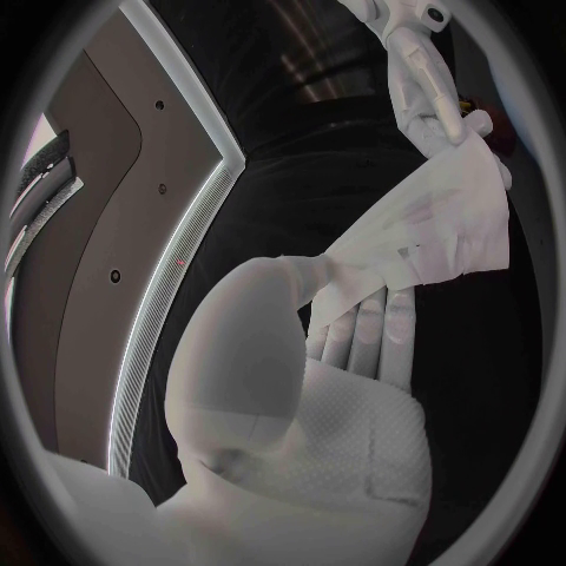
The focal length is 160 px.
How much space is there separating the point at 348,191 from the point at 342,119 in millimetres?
544

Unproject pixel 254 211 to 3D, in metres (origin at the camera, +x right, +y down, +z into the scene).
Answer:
(-0.204, -0.377, 1.005)

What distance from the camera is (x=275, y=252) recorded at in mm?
784

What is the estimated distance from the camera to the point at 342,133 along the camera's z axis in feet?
2.775

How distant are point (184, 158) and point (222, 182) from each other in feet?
1.203

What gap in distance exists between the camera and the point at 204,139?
102.1 cm

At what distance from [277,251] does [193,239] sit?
2.584 feet

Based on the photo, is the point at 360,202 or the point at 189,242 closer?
the point at 360,202

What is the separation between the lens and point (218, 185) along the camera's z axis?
3.992 ft

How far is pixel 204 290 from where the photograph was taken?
94.8 cm

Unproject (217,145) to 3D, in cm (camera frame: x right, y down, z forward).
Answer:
(-57.7, -94.3, 111.5)

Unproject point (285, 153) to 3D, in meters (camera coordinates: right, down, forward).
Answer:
(0.006, -0.821, 1.119)

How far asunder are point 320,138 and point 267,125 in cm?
46.4

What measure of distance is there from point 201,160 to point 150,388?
4.908ft

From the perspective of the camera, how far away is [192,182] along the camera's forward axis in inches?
41.53

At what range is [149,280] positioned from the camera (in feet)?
3.049

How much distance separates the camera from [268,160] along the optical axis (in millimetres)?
1211

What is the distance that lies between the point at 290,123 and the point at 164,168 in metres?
0.970

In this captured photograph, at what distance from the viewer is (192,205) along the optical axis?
1095mm

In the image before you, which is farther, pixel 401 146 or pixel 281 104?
pixel 281 104

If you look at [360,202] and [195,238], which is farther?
[195,238]
